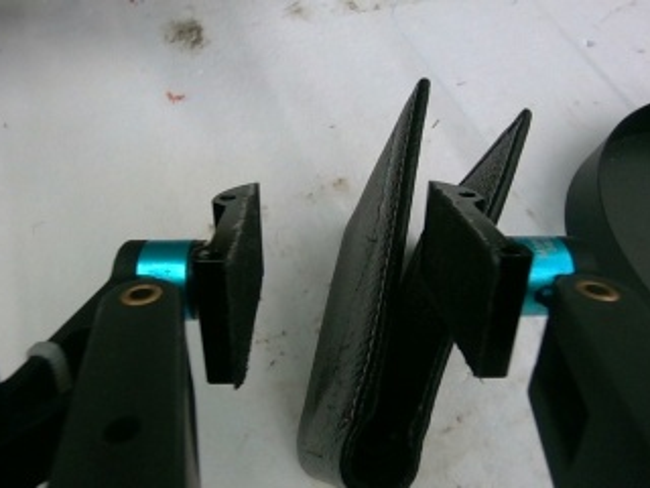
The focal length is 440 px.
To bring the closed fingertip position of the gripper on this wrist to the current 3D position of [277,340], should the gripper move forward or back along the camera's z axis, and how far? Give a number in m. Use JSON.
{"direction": "forward", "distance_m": 0.079}

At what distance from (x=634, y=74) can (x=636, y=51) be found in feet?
0.07

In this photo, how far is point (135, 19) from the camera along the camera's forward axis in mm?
281

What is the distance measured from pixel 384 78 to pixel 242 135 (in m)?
0.10

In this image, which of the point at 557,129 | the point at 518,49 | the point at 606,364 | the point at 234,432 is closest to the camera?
the point at 606,364

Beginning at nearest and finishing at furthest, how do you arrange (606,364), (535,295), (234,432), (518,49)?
1. (606,364)
2. (535,295)
3. (234,432)
4. (518,49)

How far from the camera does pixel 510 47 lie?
290 mm

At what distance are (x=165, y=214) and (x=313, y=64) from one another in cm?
13.3

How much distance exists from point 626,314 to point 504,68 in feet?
0.81

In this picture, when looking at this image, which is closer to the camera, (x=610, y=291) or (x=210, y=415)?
(x=610, y=291)

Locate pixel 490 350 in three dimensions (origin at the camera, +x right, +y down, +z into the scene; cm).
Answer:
(3.2, 2.1, 8.7)

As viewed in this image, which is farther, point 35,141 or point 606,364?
point 35,141

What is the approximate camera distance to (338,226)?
0.22 m

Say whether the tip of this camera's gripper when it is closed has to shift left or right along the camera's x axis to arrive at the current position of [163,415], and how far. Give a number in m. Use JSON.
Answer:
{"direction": "left", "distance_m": 0.024}

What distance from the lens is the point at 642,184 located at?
0.796ft

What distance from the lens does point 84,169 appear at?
0.23 meters

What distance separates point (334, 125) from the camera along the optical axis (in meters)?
0.25

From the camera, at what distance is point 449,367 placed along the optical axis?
0.630ft

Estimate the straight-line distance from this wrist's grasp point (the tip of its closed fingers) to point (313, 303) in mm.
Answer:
91

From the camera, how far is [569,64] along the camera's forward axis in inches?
11.21

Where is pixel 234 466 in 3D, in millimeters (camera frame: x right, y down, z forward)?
(-35, 86, 168)

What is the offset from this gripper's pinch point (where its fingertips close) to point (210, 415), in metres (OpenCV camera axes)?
(-0.051, 0.061, 0.063)

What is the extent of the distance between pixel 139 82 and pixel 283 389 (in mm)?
196

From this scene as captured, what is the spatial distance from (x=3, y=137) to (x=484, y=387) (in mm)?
274

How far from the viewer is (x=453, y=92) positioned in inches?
10.54

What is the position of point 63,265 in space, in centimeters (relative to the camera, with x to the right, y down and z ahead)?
(-12.2, 1.0, 20.1)

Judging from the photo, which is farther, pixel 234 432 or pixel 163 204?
pixel 163 204
